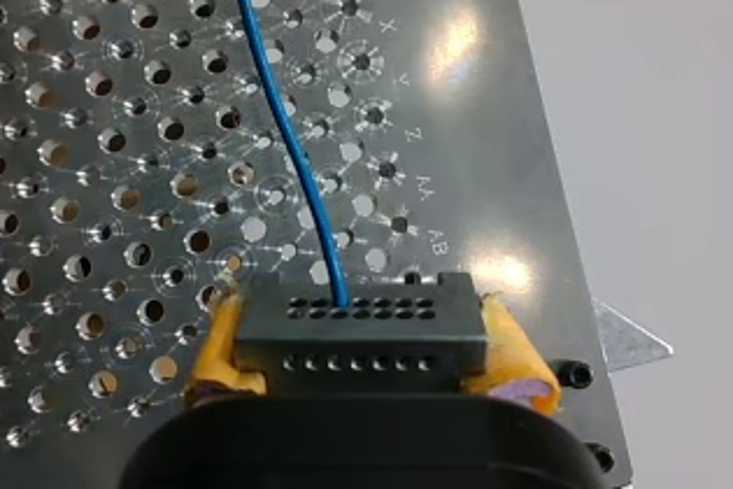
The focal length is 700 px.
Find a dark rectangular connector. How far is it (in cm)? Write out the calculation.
Location: (403, 343)
Edges: (238, 335), (484, 332)
Apparent size = sqrt((484 - 238)**2 + (335 - 332)**2) = 246 px
Actual size ~ 4.0 cm
Distance = focal length * actual size / apparent size = 700 * 4.0 / 246 = 11.4 cm
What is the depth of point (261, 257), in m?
0.24
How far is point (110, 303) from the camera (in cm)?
23.7
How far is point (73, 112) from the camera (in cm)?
24.0
